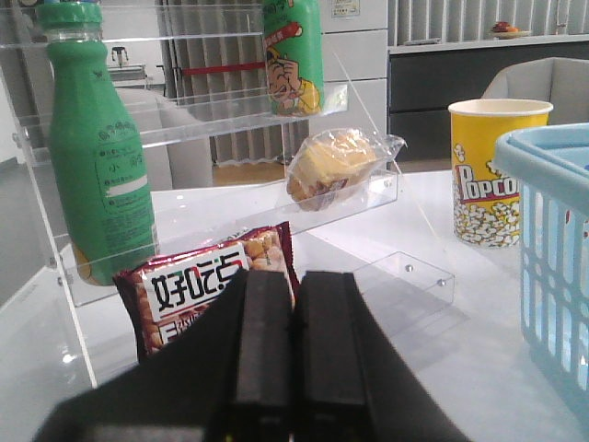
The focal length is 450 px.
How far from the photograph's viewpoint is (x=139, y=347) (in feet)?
1.05

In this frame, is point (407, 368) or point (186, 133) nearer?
point (407, 368)

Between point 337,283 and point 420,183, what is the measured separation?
803 mm

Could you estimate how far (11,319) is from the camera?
0.51m

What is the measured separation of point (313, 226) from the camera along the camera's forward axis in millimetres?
446

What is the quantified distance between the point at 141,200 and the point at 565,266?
0.31m

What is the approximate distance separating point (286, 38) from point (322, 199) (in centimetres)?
17.8

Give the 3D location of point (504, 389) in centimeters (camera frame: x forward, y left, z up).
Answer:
(36.3, -16.7, -15.0)

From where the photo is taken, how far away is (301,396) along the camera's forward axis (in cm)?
7.3

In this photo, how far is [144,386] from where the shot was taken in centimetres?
6.8

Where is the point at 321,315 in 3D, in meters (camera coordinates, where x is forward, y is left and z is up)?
(0.093, -0.005, -0.024)

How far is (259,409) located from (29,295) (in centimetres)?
58.6

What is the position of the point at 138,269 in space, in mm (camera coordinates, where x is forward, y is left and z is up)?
(322, 111, -49)

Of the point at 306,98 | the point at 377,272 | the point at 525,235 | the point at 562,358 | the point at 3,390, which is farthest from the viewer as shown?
the point at 377,272

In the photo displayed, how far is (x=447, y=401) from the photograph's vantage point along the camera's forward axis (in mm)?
356

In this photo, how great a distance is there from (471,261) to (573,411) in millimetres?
246

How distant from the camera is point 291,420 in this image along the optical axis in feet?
0.24

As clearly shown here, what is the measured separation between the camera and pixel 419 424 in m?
0.07

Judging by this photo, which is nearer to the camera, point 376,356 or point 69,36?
point 376,356

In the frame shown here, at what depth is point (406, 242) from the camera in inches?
24.89

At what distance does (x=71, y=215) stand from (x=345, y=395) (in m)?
0.32

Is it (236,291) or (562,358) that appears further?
(562,358)

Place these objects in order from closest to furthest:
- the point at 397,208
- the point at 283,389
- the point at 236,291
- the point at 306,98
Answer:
the point at 283,389 → the point at 236,291 → the point at 306,98 → the point at 397,208
